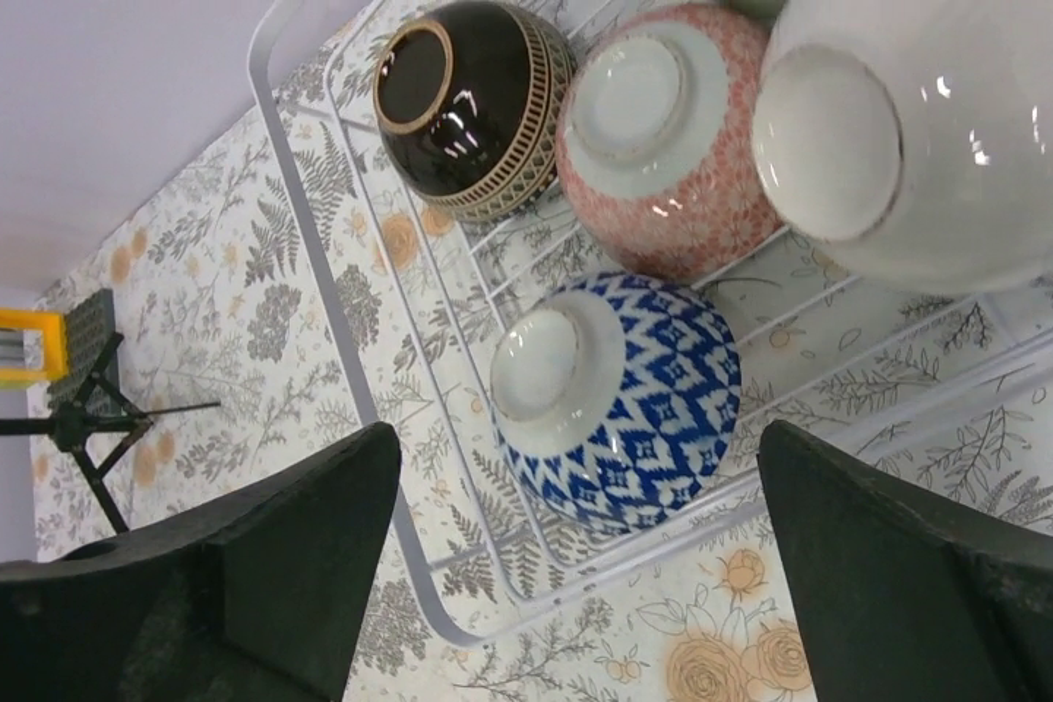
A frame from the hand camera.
Q: Looking at the blue-patterned bowl at (616, 359), how wide is it? I need it in centimetres.
A: 9.7
Q: Depth of the blue-patterned bowl at (616, 359) from the viewer? I need it in centimetres.
A: 23.1
Q: Is it the dish rack at (1039, 357) or the white bowl at (974, 135) that's farther from the camera?
A: dish rack
